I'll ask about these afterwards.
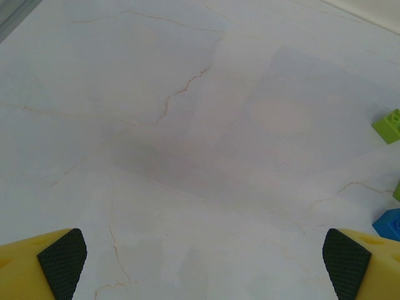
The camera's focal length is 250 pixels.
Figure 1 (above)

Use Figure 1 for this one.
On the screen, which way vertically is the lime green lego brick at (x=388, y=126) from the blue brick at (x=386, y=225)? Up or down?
up
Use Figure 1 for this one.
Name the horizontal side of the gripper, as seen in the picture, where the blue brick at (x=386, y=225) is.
right
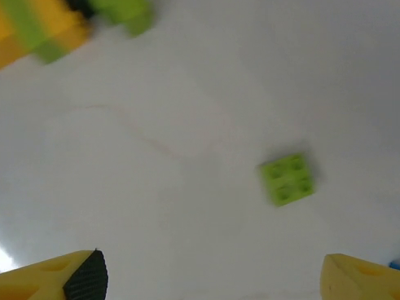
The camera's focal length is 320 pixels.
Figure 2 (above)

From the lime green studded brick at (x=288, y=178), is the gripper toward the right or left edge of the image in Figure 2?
left
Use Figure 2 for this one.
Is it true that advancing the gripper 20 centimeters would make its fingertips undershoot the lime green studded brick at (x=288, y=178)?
no
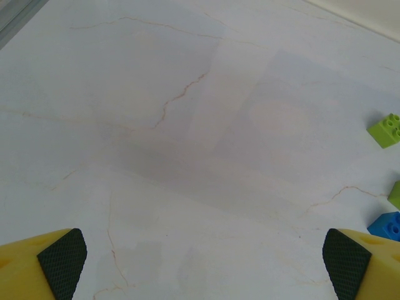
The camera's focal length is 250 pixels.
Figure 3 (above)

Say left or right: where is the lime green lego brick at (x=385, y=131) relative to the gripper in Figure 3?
right
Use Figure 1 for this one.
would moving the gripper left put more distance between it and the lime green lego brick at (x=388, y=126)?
yes
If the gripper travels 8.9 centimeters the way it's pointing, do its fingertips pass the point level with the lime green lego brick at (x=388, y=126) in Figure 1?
no
